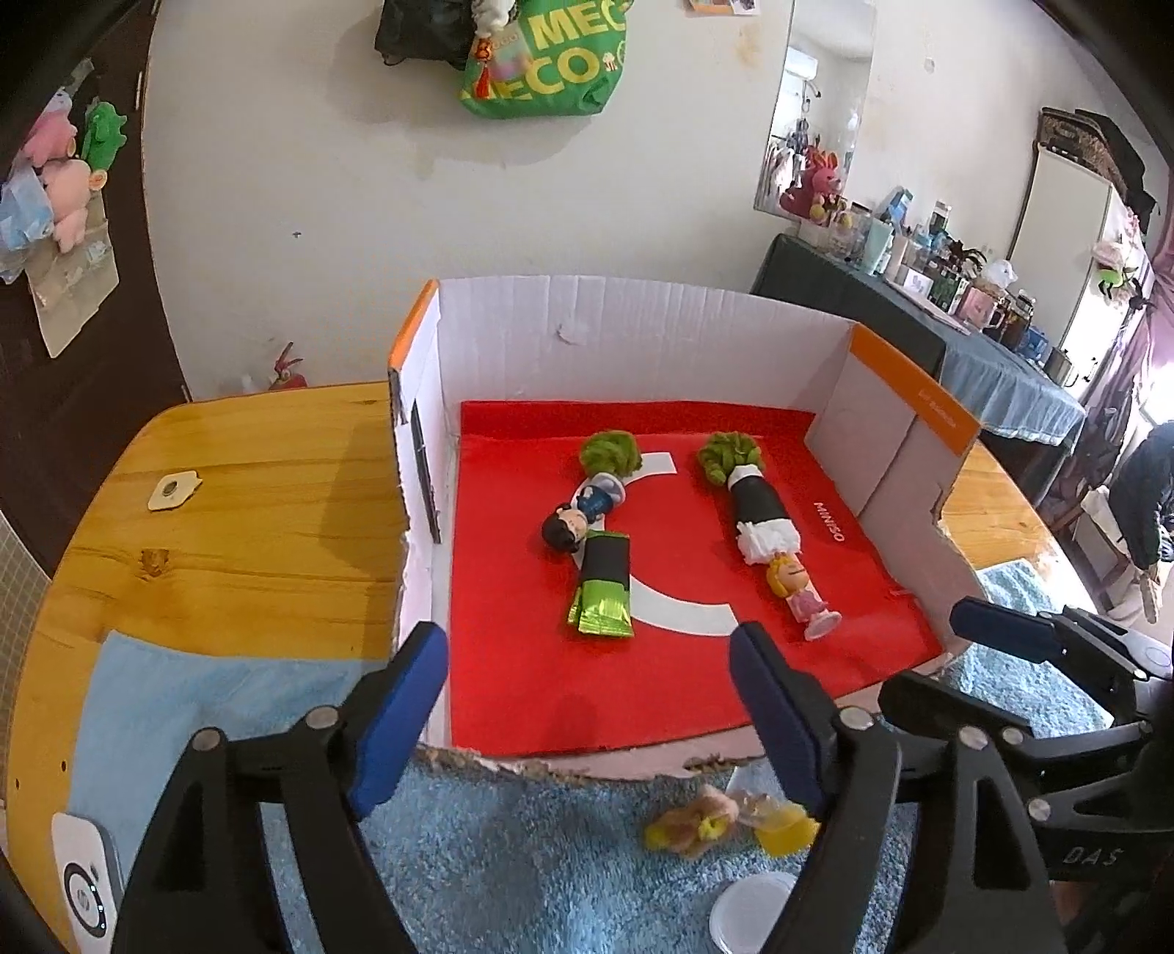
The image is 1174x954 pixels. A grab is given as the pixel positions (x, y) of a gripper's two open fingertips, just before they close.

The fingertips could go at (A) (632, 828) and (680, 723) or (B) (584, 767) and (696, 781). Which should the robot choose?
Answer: A

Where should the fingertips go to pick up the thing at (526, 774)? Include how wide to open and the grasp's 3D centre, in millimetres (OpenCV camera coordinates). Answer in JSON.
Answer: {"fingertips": [[605, 738], [618, 827]], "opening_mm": 35, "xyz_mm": [8, 97, 138]}

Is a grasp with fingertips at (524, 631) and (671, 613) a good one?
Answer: Yes

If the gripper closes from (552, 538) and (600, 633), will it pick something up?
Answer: No

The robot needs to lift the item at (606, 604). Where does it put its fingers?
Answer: [[561, 660], [641, 534]]

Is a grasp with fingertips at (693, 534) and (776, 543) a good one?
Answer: No

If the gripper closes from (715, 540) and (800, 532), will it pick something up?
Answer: Yes

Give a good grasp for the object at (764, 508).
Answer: [[705, 522], [805, 525]]

